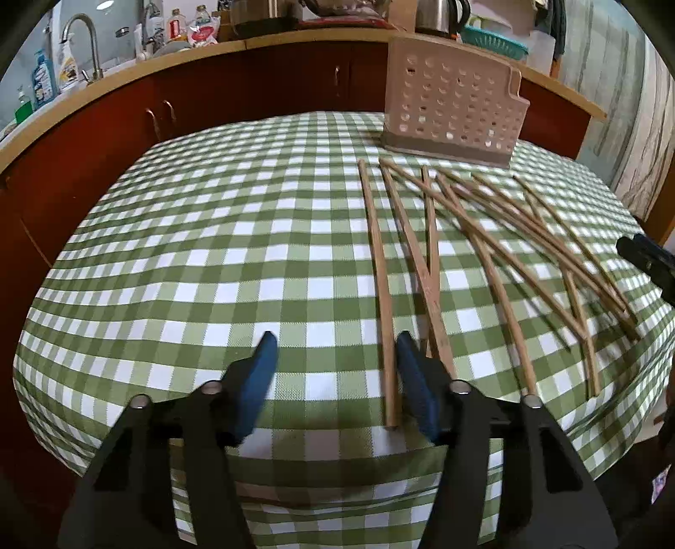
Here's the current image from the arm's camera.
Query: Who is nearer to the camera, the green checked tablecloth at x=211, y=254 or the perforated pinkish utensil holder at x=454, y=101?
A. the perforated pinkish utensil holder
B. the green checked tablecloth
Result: B. the green checked tablecloth
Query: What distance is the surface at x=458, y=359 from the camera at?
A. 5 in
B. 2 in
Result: A. 5 in
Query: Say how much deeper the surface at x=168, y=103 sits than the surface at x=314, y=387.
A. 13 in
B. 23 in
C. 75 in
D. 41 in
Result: A. 13 in
